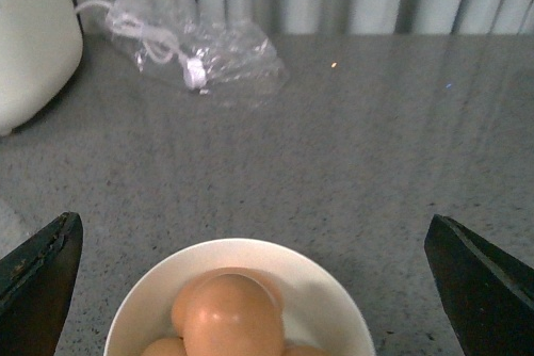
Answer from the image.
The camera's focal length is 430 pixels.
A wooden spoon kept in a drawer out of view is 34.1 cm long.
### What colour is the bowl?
White or cream.

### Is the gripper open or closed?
It is open.

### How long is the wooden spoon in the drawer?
The wooden spoon is 34.1 cm long.

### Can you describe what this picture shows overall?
A bowl holding rounded, egg-like objects sits on a speckled countertop. A clear plastic bag and a pale cord lie toward the back, and part of a pale rounded object shows at the upper left. Dark gripper fingers come in from both sides of the view.

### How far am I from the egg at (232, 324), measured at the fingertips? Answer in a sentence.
The separation between the fingertips and the egg at (232, 324) measures 3.2 inches.

